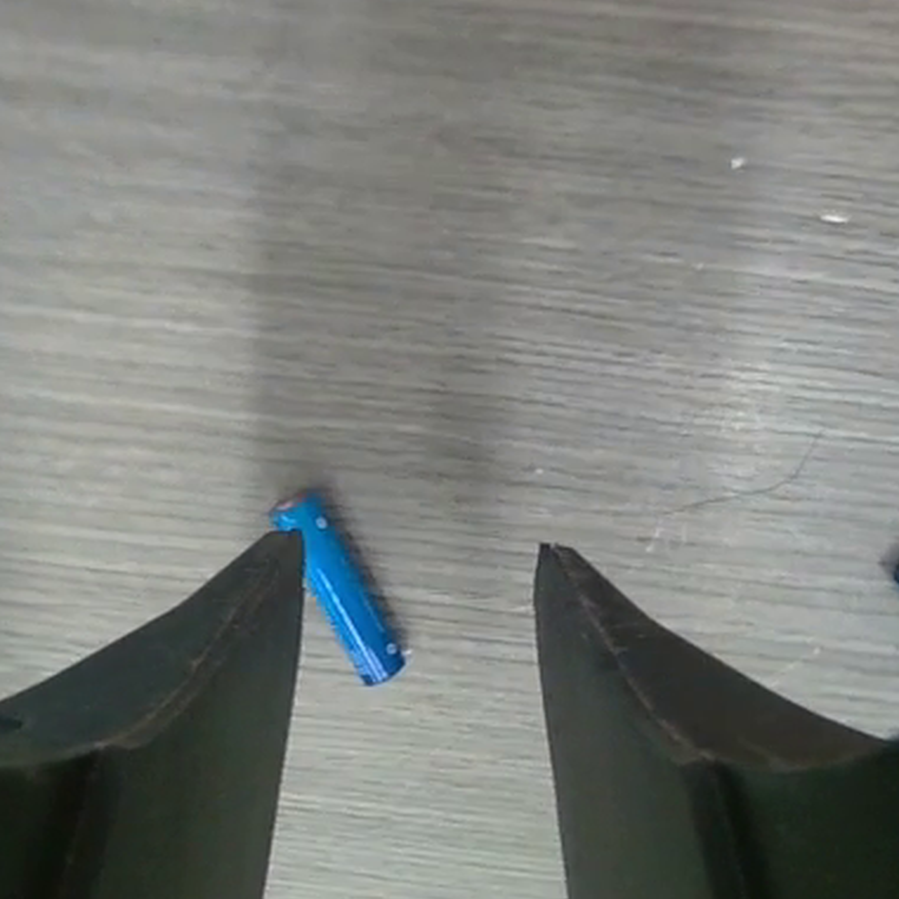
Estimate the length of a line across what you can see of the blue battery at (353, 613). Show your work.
Physical span ≈ 4.3 cm
Edge pixels: (293, 498), (388, 678)
Span in pixels = √((388 - 293)² + (678 - 498)²) = 204 px
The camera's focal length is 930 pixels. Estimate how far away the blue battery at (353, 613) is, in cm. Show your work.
Depth = focal length × physical span / span in pixels = 930 × 4.3 / 204 = 19.6 cm
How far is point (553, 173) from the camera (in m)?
0.174
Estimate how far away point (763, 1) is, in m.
0.166
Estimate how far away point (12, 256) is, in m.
0.182
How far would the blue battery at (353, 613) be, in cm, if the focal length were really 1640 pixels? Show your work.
Depth = focal length × physical span / span in pixels = 1640 × 4.3 / 204 = 34.6 cm
